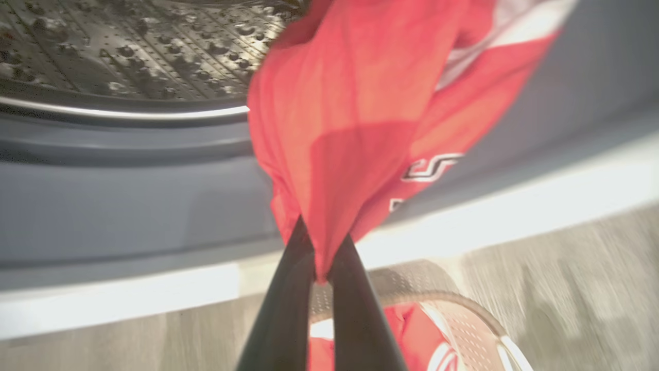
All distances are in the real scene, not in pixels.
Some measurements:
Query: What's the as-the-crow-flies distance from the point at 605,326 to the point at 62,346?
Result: 98.1 centimeters.
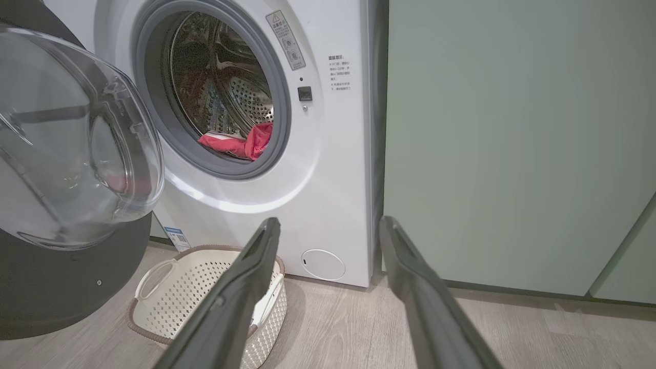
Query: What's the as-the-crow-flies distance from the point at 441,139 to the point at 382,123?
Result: 9.9 centimeters.
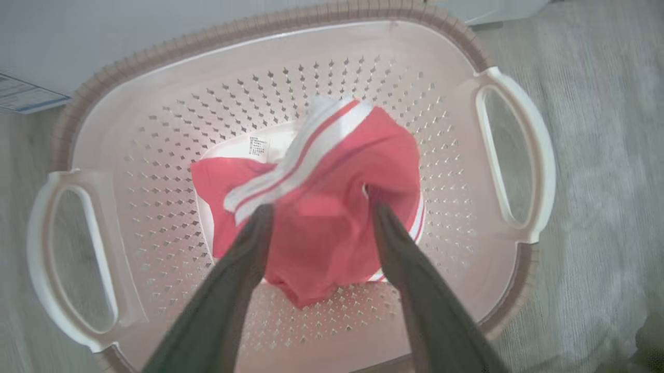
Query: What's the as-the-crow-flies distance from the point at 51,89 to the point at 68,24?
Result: 5.4 centimeters.
